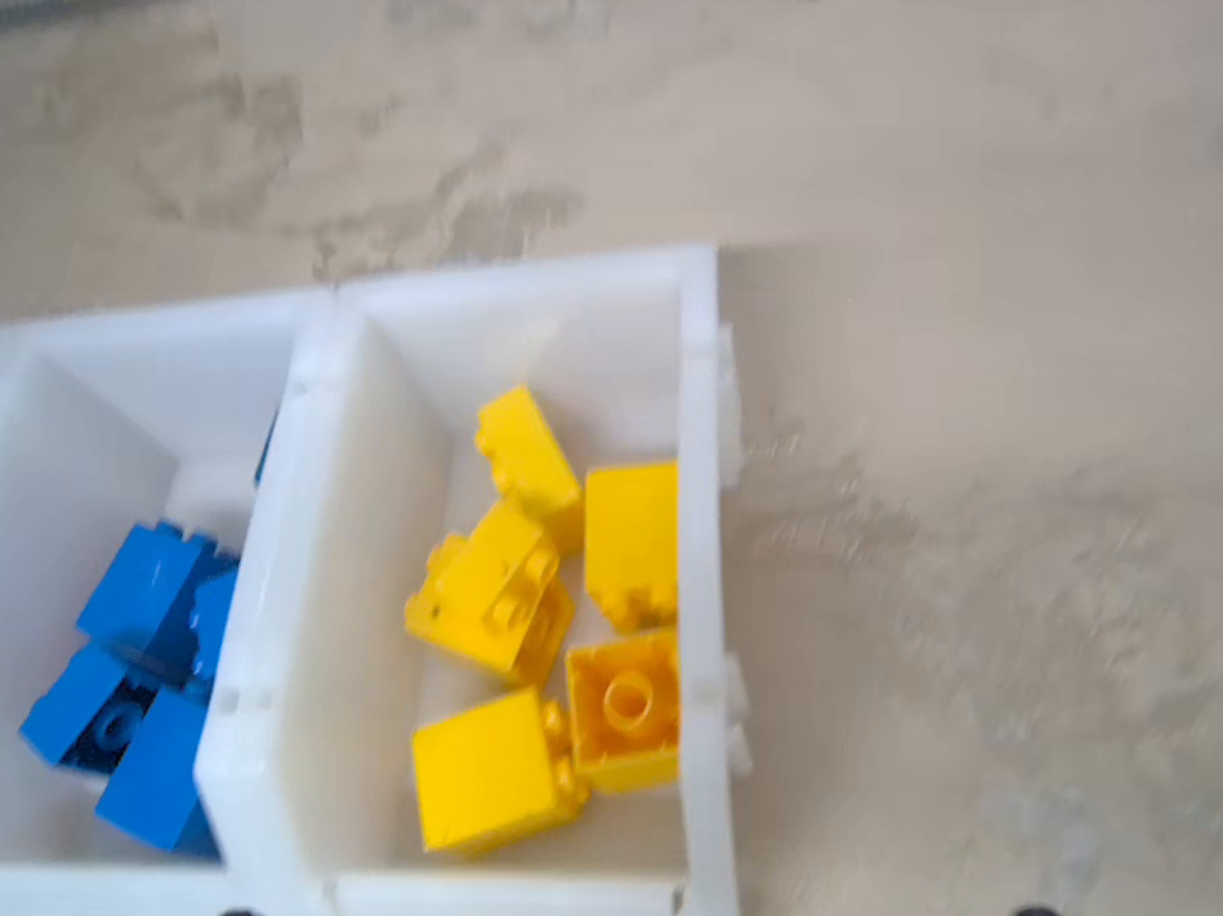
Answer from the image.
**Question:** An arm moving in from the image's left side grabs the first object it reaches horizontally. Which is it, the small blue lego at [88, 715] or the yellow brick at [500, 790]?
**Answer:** The small blue lego.

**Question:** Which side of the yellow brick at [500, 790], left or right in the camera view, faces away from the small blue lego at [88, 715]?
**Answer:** Right.

